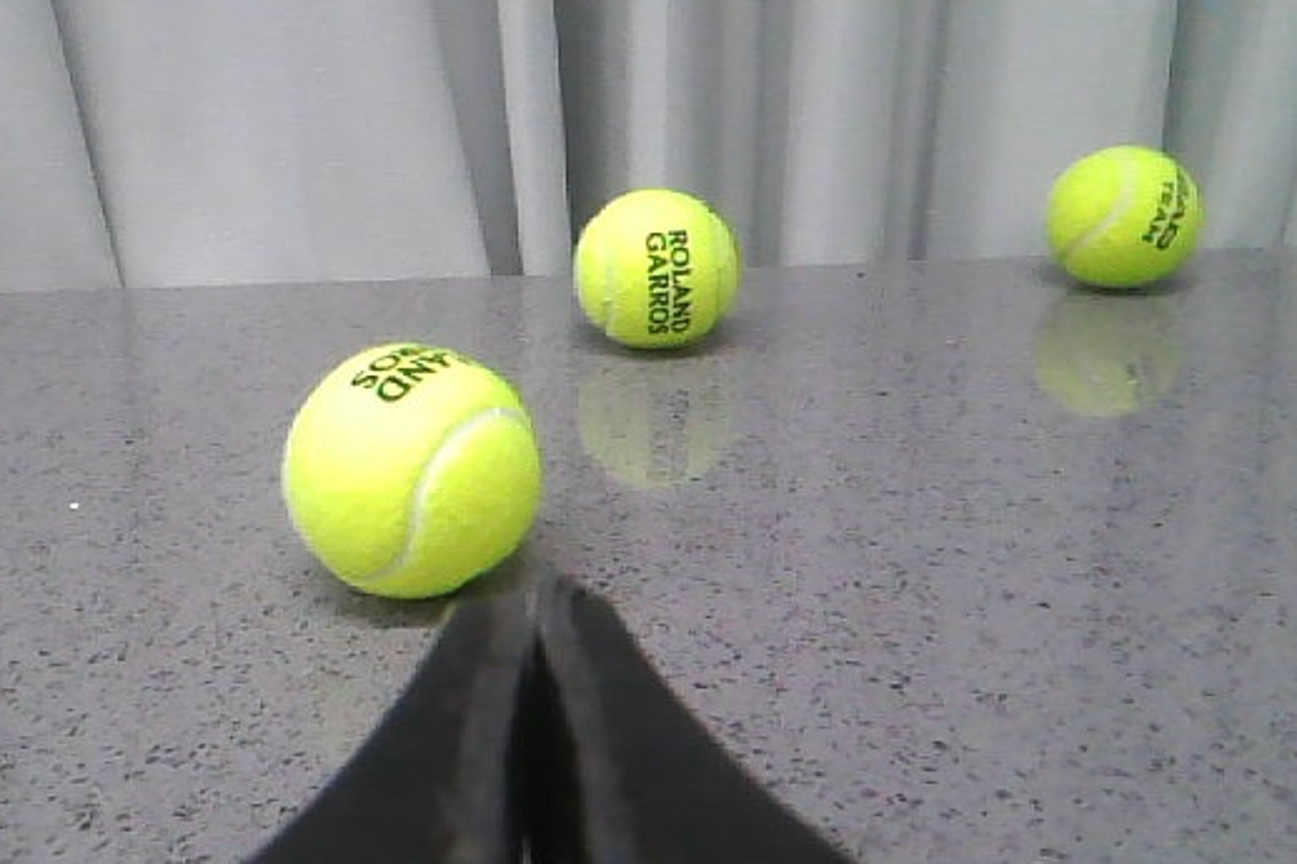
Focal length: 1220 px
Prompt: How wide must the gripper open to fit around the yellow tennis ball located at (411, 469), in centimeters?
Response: Approx. 6.8cm.

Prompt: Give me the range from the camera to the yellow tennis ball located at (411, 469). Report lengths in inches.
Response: Approx. 11.9in.

